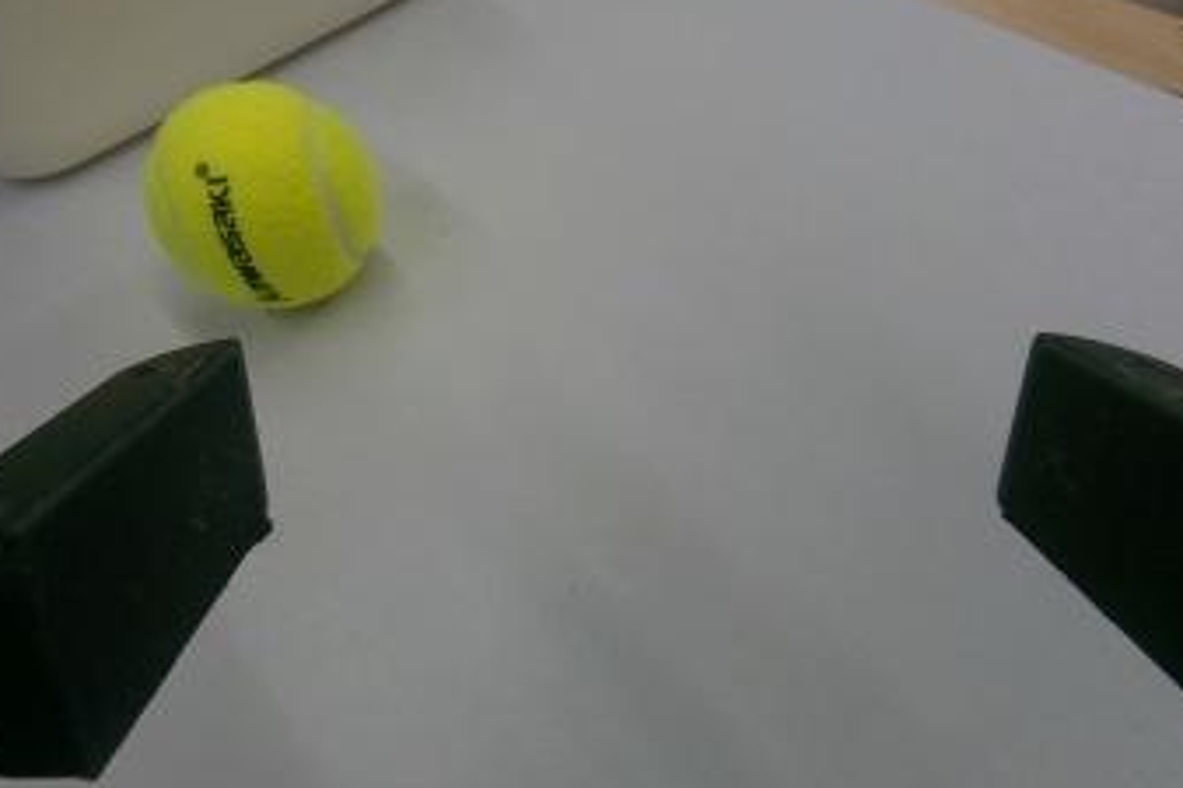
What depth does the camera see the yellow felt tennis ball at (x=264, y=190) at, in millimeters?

About 204 millimeters from the camera.

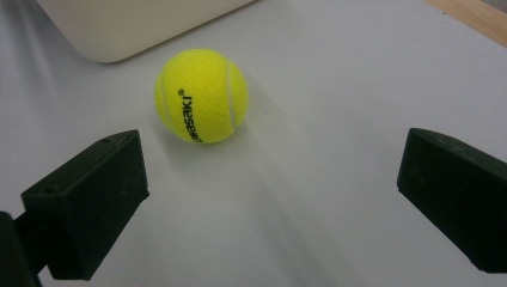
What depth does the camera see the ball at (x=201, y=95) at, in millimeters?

About 160 millimeters from the camera.

